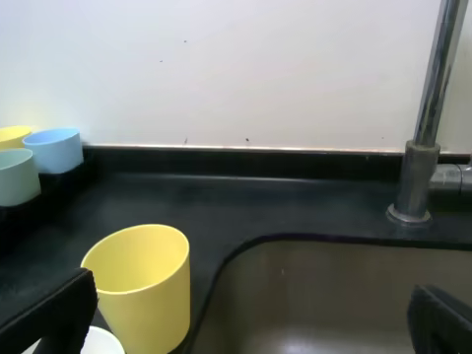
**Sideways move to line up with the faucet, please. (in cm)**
Right 19.2 cm.

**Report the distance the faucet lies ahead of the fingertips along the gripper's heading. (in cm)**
Around 25.4 cm.

